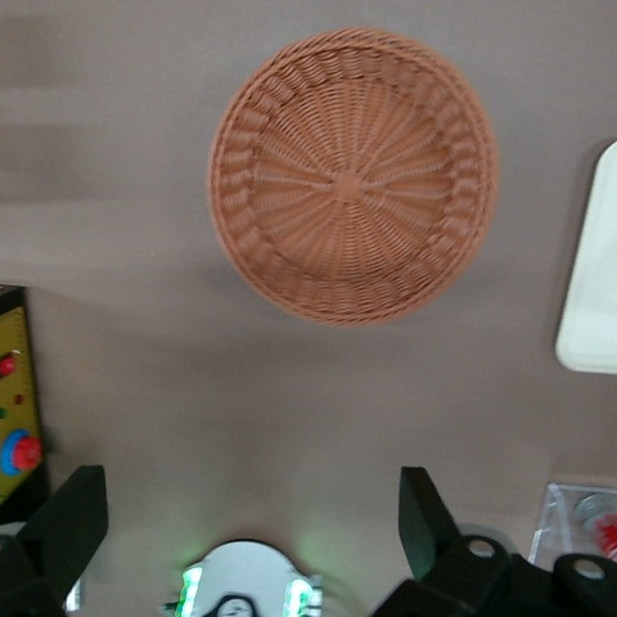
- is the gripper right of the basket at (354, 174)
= no
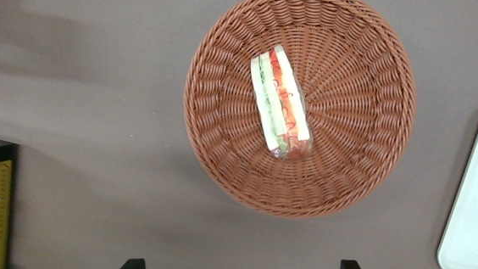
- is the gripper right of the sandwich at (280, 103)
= no
